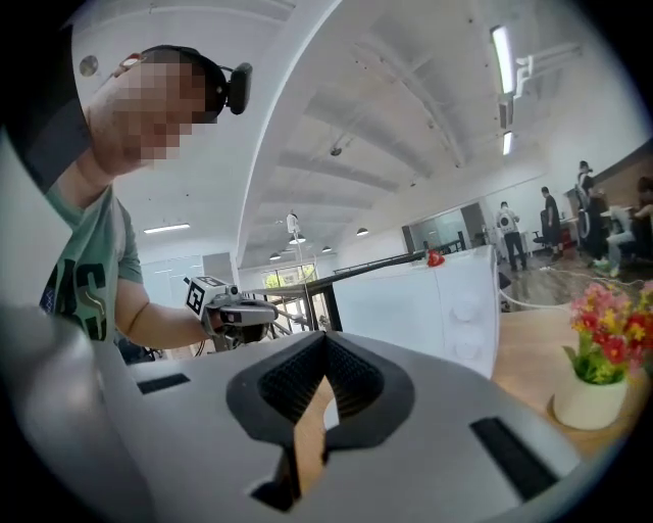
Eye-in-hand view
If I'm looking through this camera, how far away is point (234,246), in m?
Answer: around 4.55 m
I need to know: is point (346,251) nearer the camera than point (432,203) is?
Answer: no
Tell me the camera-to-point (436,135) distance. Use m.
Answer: around 2.56 m
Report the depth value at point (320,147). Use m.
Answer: around 2.94 m
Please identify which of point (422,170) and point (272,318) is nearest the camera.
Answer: point (272,318)
